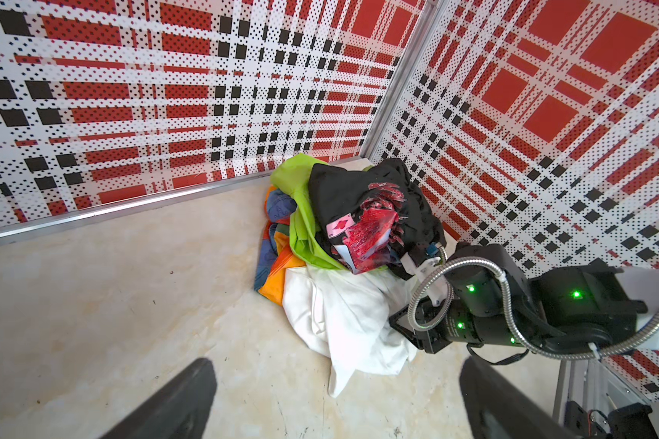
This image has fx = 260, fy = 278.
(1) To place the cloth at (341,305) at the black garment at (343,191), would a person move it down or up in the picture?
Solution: Up
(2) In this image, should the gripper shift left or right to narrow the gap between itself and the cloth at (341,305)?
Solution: Right
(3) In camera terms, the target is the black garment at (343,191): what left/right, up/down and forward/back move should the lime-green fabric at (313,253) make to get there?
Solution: Right 4.8 cm; up 9.1 cm; forward 1.0 cm
